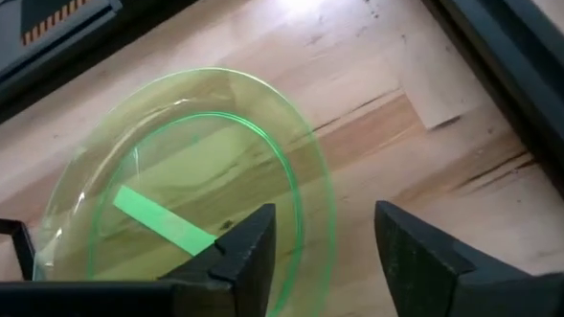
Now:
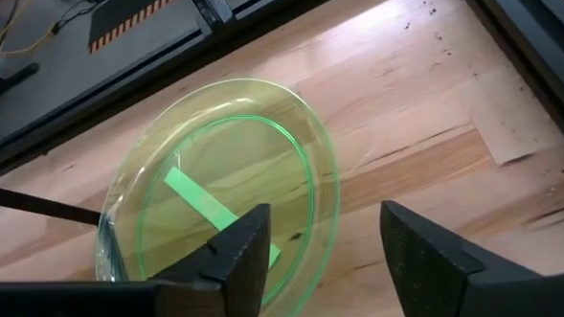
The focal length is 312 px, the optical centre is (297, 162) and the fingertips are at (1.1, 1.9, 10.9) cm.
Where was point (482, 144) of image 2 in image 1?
[411, 110]
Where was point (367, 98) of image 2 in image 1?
[295, 69]
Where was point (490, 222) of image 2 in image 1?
[422, 191]
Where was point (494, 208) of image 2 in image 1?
[425, 175]
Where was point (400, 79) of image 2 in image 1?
[328, 47]
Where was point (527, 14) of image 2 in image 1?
out of view
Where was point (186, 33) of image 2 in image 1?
[95, 9]
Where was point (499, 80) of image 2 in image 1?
[426, 41]
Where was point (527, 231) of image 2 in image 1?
[456, 197]
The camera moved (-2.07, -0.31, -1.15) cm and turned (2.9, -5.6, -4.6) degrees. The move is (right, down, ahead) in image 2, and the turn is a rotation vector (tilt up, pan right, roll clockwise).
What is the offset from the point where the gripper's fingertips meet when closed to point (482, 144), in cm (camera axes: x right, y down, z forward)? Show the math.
In image 1: (411, 110)
Lens distortion: small
Corrected for the turn = (411, 110) rotated by (-2.9, 5.6, 4.6) degrees = (449, 135)
Parallax in x = 449 - 482 = -33 px
Pixels from centre = 449 - 297 = 152 px
Depth = (focal length * move right - pixels from centre * move ahead) / parallax = (312 * (-2.07) - 152 * (-1.15)) / (-33) = (-645.84 - (-174.8)) / (-33) = -471.04 / (-33) = 14.3 cm
Right of the camera = (x - centre x) * depth / focal length = (482 - 297) * 14.3 / 312 = 8.5 cm
Down from the camera = (y - centre y) * depth / focal length = (144 - 162) * 14.3 / 312 = -0.8 cm
From the fingertips = (right, down, depth) - fingertips = (8.5, -0.8, 14.3) - (1.1, 1.9, 10.9) = (7.4, -2.7, 3.4) cm
Would closing now pinch that exact spot? no
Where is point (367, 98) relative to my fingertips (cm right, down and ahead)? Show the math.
In image 1: (295, 69)
Lens distortion: small
Corrected for the turn = (295, 69) rotated by (-2.9, 5.6, 4.6) degrees = (332, 87)
Parallax in x = 332 - 367 = -35 px
Pixels from centre = 332 - 297 = 35 px
Depth = (focal length * move right - pixels from centre * move ahead) / parallax = (312 * (-2.07) - 35 * (-1.15)) / (-35) = (-645.84 - (-40.25)) / (-35) = -605.59 / (-35) = 17.3 cm
Right of the camera = (x - centre x) * depth / focal length = (367 - 297) * 17.3 / 312 = 3.9 cm
Down from the camera = (y - centre y) * depth / focal length = (98 - 162) * 17.3 / 312 = -3.5 cm
From the fingertips = (right, down, depth) - fingertips = (3.9, -3.5, 17.3) - (1.1, 1.9, 10.9) = (2.8, -5.4, 6.4) cm
Would closing now pinch that exact spot? no
